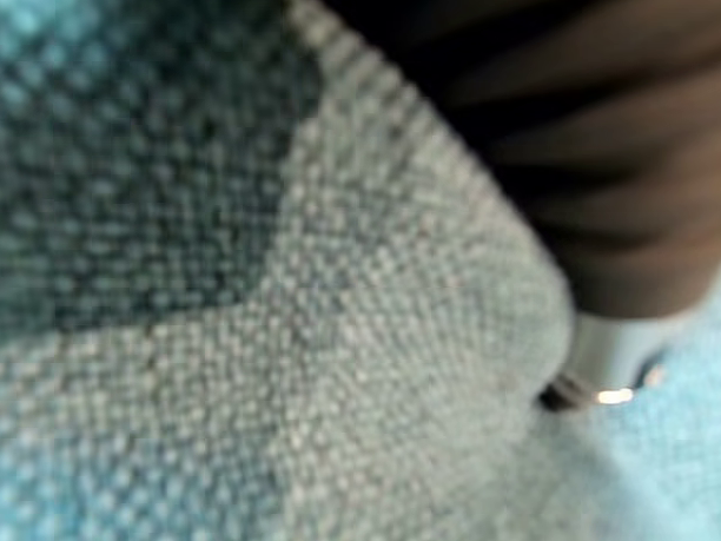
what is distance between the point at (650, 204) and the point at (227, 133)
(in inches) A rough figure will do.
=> Straight line: 2 in.
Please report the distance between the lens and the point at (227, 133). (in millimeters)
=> Roughly 43 mm from the viewpoint.
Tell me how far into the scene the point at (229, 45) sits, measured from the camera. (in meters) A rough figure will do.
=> Depth: 0.04 m.
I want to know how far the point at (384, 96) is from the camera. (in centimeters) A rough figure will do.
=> 5 cm from the camera.
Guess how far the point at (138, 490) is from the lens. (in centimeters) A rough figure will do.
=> 6 cm.
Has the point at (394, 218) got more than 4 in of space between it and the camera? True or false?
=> false
